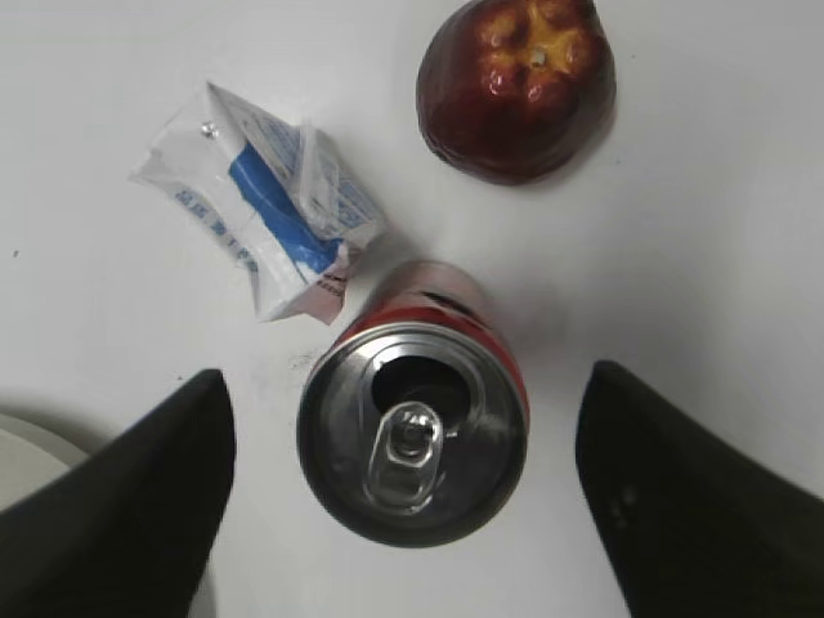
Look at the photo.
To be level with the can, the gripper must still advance 2.0cm.
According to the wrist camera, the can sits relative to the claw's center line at 1.5cm down.
